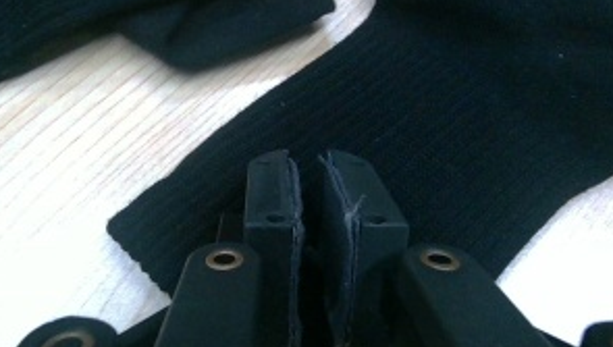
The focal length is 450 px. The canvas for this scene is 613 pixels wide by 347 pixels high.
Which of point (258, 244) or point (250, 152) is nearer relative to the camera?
point (258, 244)

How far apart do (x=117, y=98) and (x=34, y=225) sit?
0.140 feet

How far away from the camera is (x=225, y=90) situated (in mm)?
132

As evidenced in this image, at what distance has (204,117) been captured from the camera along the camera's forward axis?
0.13m

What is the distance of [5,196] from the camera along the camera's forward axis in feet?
0.38

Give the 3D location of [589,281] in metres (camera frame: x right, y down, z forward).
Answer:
(0.067, 0.026, 0.114)

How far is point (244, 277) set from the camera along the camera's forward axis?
2.64 inches

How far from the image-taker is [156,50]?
130 mm

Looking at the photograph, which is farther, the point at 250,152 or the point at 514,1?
the point at 514,1

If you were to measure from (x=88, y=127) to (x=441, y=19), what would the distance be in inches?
4.13

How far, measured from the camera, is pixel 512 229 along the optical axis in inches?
3.94

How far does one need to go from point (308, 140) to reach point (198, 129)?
0.122ft

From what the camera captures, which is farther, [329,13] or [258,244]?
[329,13]

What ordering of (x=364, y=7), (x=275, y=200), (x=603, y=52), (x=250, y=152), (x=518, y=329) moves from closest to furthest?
1. (x=518, y=329)
2. (x=275, y=200)
3. (x=250, y=152)
4. (x=603, y=52)
5. (x=364, y=7)

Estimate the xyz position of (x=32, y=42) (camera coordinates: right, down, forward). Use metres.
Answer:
(-0.082, -0.039, 0.127)

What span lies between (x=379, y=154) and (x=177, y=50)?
0.07 metres

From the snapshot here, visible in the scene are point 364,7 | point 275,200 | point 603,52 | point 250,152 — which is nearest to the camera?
point 275,200

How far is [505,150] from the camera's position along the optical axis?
10.7 centimetres

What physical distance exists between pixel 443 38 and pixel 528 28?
0.02 m

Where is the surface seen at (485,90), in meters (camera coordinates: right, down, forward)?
(0.044, -0.021, 0.117)

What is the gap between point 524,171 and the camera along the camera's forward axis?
106 mm

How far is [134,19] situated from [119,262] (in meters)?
0.07

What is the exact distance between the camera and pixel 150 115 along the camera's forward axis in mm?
127
